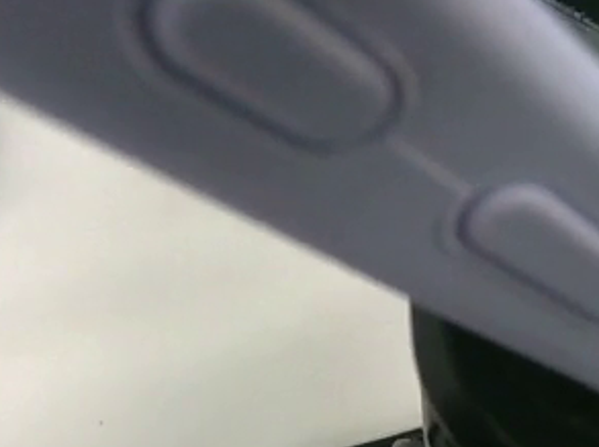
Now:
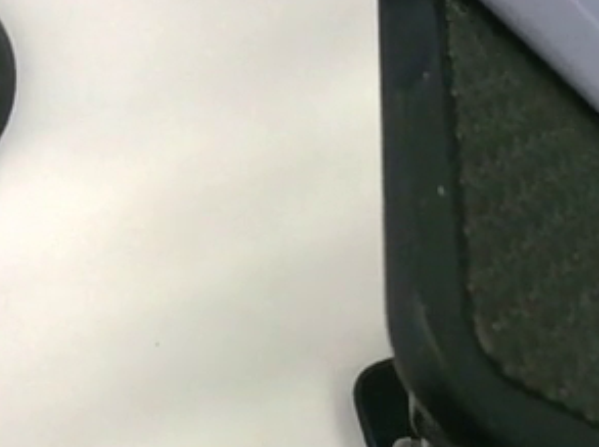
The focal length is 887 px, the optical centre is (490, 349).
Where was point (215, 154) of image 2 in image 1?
[178, 242]
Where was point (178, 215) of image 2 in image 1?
[136, 297]
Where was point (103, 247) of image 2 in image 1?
[55, 323]
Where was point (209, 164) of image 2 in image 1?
[171, 251]
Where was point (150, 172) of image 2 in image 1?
[111, 254]
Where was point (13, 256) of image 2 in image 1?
out of view
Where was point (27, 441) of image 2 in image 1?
out of view
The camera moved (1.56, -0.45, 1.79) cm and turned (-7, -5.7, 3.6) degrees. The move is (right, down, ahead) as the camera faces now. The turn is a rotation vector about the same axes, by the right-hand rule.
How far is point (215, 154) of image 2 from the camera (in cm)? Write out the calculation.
Same point in image 1: (178, 242)
Lens distortion: small
Without the rotation = (178, 242) rotated by (7, 5.7, -3.6) degrees = (259, 152)
Shift in x = 259 - 215 = 44 px
Pixels from centre = 259 - 490 = -231 px
Depth = (focal length * move right - pixels from centre * move ahead) / shift = (887 * 1.56 - (-231) * 1.79) / 44 = (1383.72 - (-413.49)) / 44 = 1797.21 / 44 = 40.8 cm
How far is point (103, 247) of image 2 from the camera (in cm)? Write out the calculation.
Same point in image 1: (55, 323)
Lens distortion: small
Without the rotation = (55, 323) rotated by (7, 5.7, -3.6) degrees = (152, 241)
Shift in x = 152 - 103 = 49 px
Pixels from centre = 152 - 490 = -338 px
Depth = (focal length * move right - pixels from centre * move ahead) / shift = (887 * 1.56 - (-338) * 1.79) / 49 = (1383.72 - (-605.02)) / 49 = 1988.74 / 49 = 40.6 cm
